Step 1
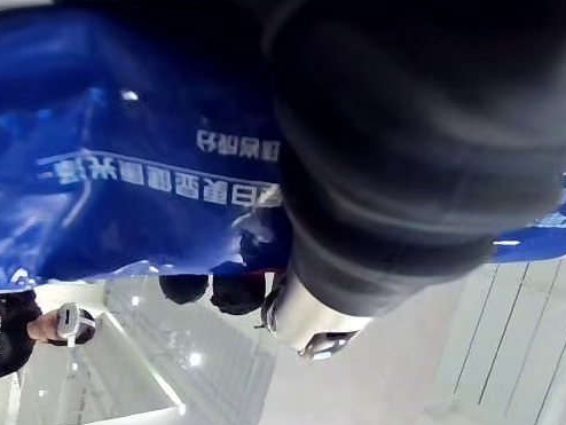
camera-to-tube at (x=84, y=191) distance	8 centimetres.
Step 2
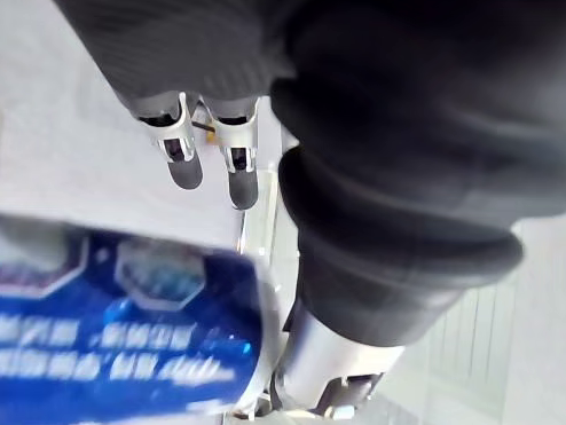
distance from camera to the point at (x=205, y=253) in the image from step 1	9 centimetres.
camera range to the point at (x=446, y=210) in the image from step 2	7 centimetres.
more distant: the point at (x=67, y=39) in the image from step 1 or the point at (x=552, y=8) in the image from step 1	The point at (x=67, y=39) in the image from step 1.
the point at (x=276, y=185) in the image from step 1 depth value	8 centimetres.
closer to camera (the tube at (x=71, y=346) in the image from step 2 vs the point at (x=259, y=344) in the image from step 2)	The tube at (x=71, y=346) in the image from step 2.
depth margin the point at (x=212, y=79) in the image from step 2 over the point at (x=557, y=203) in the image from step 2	2 centimetres.
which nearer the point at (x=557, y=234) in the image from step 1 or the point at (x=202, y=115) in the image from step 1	The point at (x=202, y=115) in the image from step 1.
